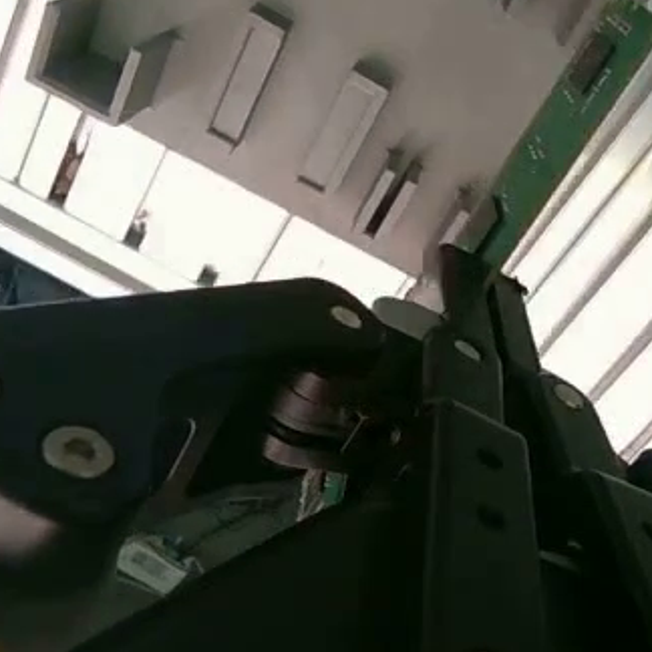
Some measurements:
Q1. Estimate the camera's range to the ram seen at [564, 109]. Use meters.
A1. ~0.164 m

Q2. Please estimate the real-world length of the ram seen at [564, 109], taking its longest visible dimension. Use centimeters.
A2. ~5.7 cm

